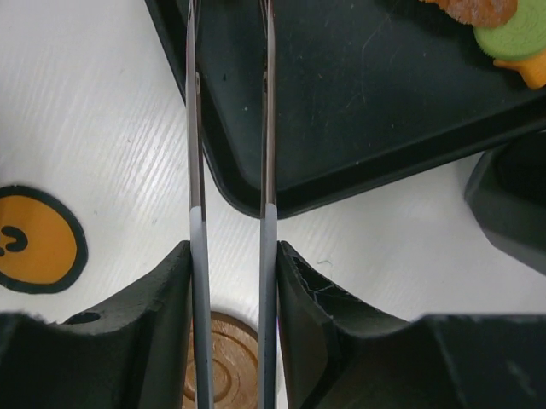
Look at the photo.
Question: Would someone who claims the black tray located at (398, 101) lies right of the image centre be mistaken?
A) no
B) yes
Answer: A

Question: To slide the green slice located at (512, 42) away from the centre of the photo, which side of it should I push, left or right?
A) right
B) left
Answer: B

